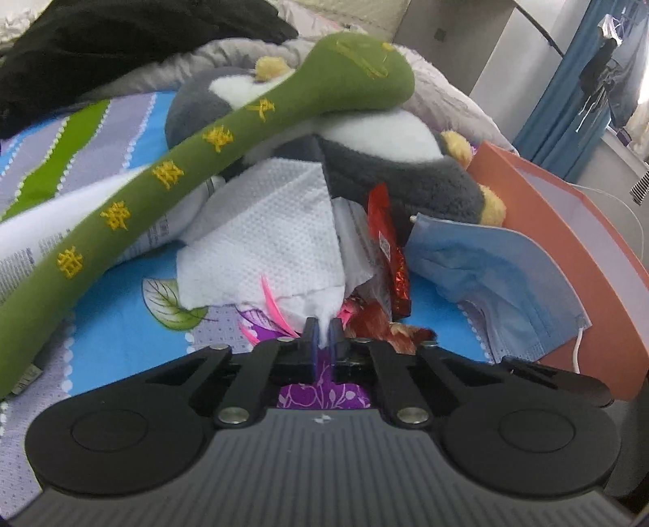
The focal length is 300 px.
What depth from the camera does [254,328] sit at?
0.185 meters

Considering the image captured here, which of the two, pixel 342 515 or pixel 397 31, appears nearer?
pixel 342 515

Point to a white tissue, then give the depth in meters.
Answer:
(268, 239), 0.209 meters

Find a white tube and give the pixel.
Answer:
(24, 251)

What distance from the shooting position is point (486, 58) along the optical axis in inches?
54.04

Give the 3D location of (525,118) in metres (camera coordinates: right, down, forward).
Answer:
(1.562, -1.062, 1.812)

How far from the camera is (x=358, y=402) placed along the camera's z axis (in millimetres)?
164

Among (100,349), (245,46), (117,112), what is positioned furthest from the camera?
(245,46)

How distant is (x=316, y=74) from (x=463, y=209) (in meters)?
0.158

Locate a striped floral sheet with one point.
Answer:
(122, 324)

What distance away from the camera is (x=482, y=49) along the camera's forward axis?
4.522 ft

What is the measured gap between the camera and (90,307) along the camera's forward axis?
14.7cm

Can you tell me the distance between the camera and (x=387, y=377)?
0.078m

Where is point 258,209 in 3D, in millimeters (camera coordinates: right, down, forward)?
(-47, -32, 211)

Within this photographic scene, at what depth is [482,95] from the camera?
5.143ft

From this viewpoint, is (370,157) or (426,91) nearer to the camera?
(370,157)

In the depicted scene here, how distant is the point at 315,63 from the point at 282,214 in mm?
128

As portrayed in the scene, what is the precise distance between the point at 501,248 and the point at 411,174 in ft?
0.298

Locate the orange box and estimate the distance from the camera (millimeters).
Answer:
(568, 227), 183 millimeters

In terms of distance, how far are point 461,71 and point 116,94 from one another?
1987 millimetres

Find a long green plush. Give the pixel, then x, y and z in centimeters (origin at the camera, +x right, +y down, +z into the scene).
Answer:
(195, 162), at (-7.4, -5.3, 15.8)

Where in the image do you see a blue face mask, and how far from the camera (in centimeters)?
[495, 276], 23.0 centimeters

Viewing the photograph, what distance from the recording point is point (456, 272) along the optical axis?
0.241 m
